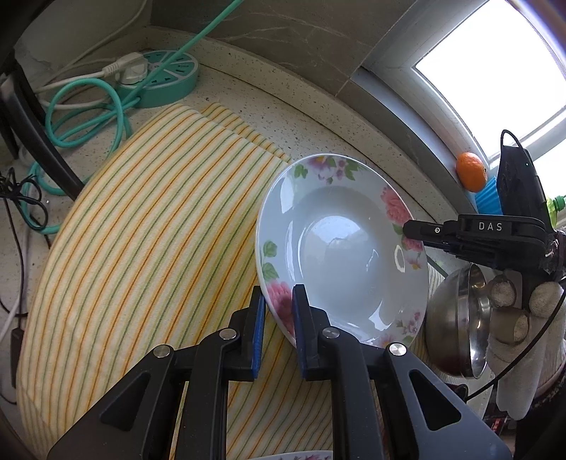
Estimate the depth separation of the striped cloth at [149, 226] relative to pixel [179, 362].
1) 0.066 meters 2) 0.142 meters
1)

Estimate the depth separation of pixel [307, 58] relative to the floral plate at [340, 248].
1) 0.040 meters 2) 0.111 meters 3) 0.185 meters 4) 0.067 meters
1)

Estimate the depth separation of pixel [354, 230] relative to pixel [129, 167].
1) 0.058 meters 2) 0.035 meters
1)

